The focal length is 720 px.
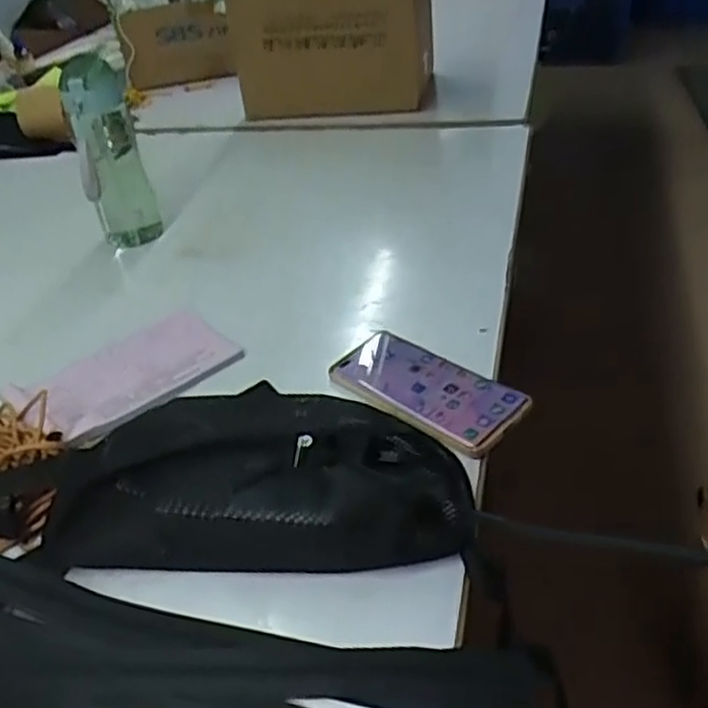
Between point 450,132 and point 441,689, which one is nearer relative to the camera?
point 441,689

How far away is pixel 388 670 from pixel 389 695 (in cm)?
1.6

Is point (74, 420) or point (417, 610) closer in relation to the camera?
point (417, 610)

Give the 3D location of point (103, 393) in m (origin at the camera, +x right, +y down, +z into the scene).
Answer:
(-0.219, 0.035, 0.632)

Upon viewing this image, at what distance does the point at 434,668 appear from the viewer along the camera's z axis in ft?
1.368

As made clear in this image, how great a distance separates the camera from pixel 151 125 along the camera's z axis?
121.0 cm

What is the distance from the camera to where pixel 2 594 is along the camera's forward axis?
0.457 m

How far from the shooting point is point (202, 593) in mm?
470

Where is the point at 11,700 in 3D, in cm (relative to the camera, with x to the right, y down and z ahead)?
(-19.4, 19.7, 41.1)

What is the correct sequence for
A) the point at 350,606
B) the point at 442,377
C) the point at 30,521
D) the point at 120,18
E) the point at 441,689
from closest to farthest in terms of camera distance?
the point at 441,689 → the point at 350,606 → the point at 30,521 → the point at 442,377 → the point at 120,18

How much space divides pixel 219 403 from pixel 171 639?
0.579 ft

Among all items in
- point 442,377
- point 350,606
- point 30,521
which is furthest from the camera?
point 442,377

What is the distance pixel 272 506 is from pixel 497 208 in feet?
3.044

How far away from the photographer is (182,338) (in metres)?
0.676

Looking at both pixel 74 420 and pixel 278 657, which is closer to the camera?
pixel 278 657

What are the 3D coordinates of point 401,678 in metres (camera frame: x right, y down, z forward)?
(0.027, 0.184, 0.411)

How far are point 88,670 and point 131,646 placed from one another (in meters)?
0.026

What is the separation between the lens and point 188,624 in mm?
454

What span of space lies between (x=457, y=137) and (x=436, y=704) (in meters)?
0.865

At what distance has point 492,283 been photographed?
4.628 ft

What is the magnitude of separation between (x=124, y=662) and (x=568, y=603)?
75.9cm

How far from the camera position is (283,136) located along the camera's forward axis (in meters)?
1.184

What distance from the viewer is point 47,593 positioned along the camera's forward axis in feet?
1.522
